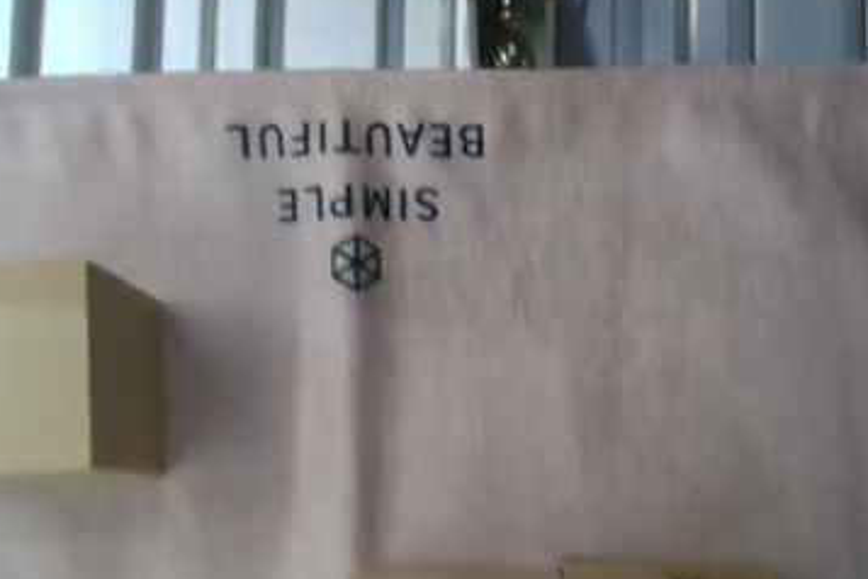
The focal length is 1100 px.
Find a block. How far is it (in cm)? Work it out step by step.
Location: (13, 346)
Endpoints: (12, 263), (12, 475)
Apparent size = 475 − 263 = 212 px
Actual size ≈ 5.7 cm
Distance = focal length × actual size / apparent size = 1100 × 5.7 / 212 = 29.6 cm
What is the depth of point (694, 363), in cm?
36.5
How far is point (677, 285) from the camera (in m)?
0.367
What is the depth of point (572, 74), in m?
0.366
